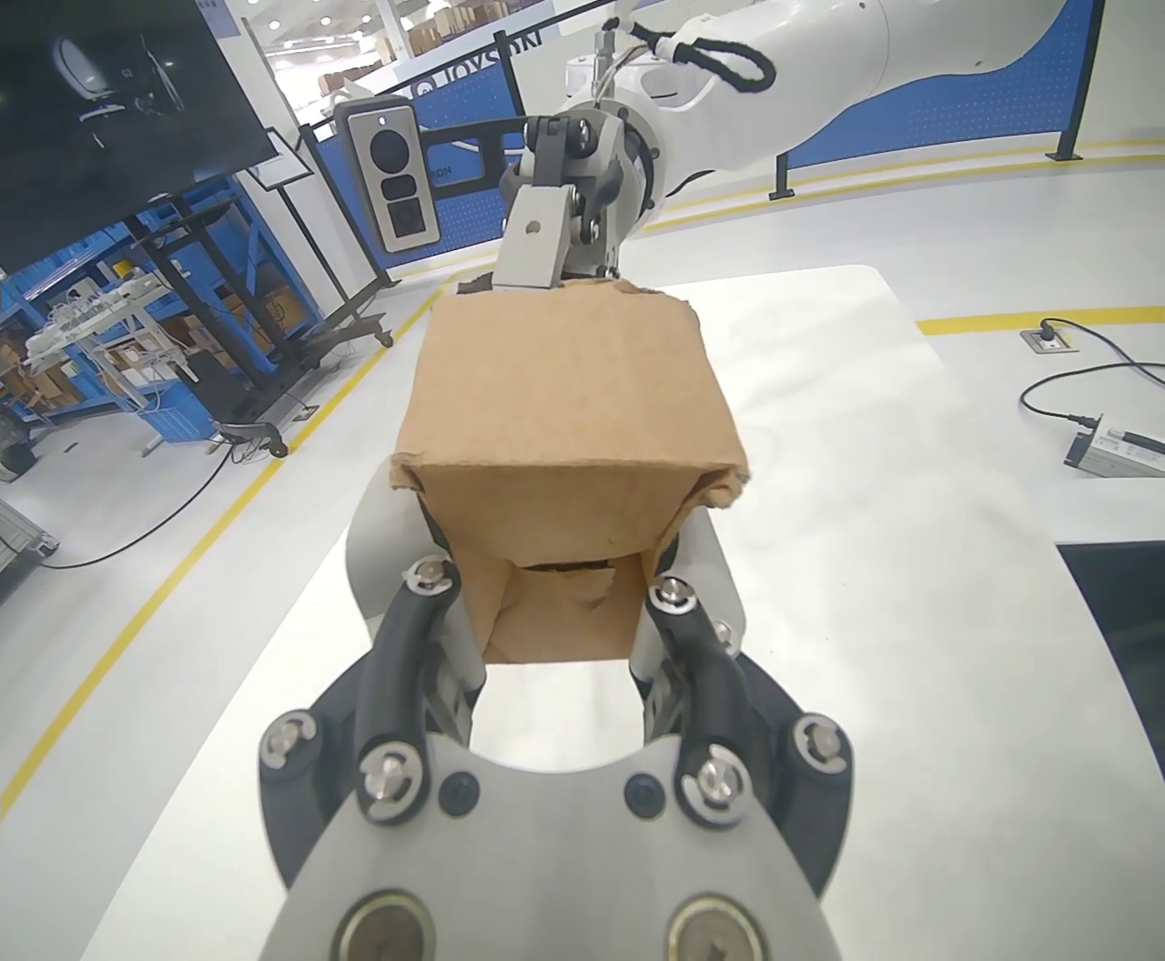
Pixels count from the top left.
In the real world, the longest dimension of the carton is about 101 millimetres.
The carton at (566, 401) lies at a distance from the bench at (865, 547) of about 319 millimetres.
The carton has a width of 61 millimetres.
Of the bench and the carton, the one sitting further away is the bench.
